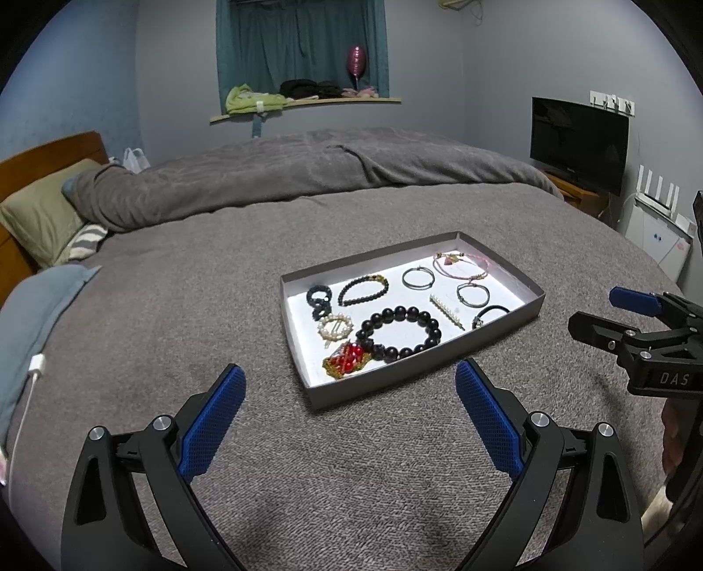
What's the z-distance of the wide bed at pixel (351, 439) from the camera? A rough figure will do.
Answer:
8 in.
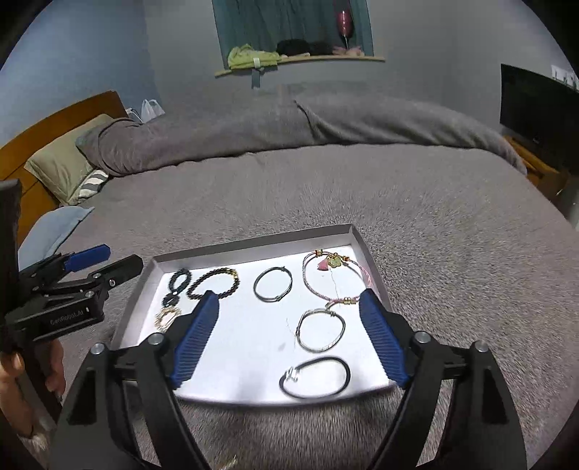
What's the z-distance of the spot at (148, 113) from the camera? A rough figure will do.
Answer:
58 in.
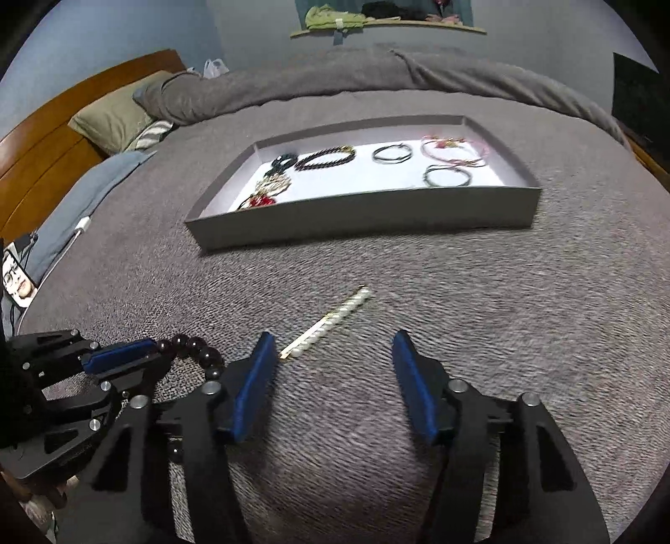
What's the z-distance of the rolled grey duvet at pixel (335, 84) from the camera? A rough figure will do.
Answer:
23 in.
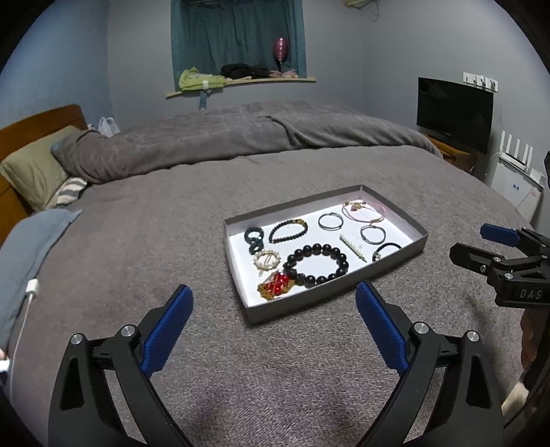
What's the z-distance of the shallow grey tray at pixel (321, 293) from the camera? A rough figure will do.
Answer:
9 in.
